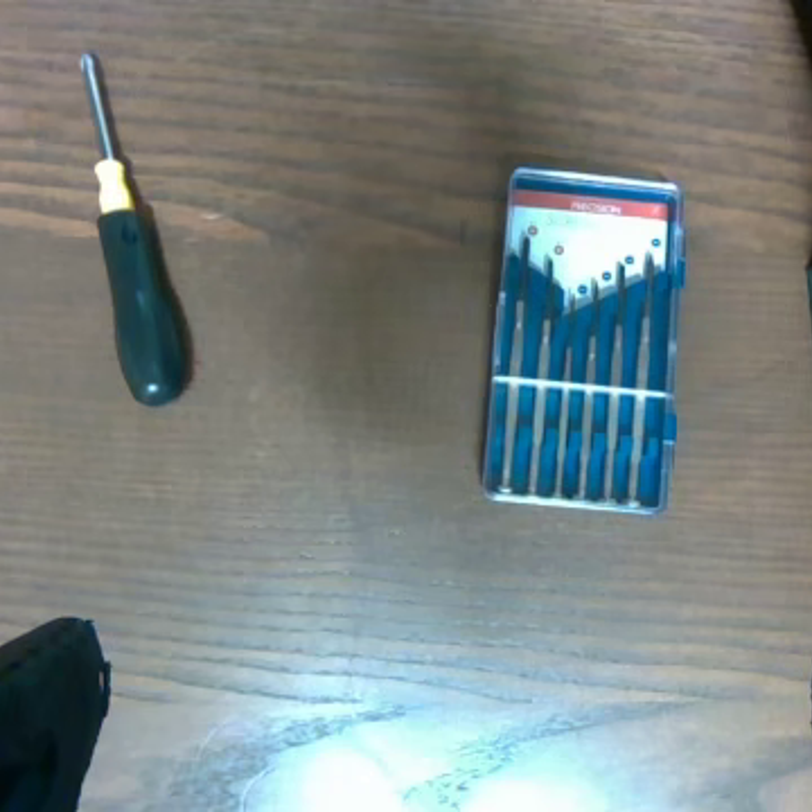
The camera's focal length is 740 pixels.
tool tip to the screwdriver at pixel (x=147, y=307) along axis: 192 millimeters
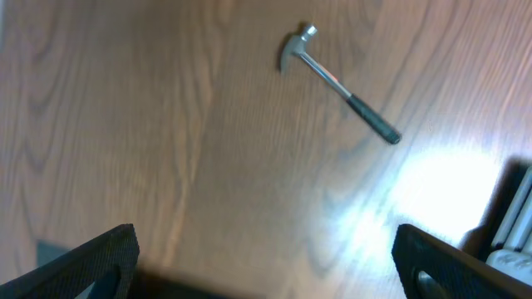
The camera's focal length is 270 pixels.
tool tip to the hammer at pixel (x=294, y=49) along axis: 279 millimeters
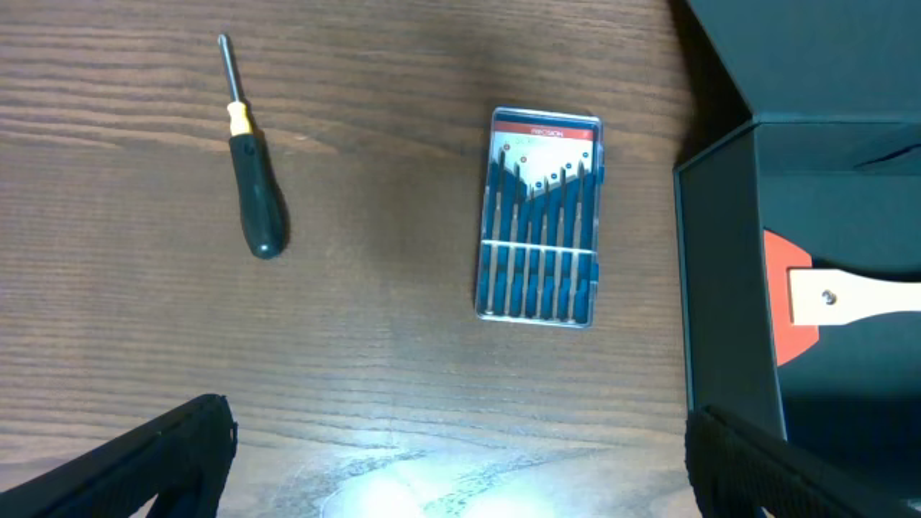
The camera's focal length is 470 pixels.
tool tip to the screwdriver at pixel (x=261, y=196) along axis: 191 millimeters
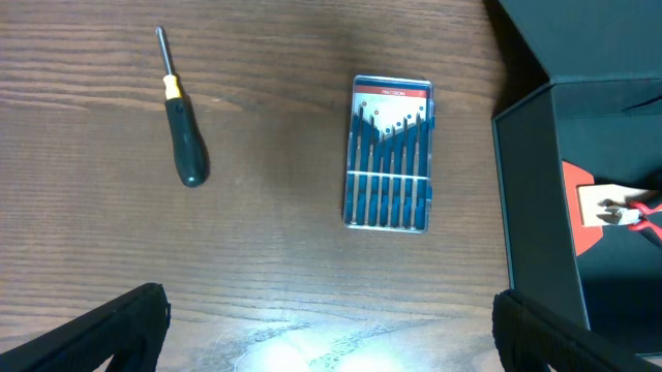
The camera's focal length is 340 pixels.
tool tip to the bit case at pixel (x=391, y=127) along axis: 216 millimeters
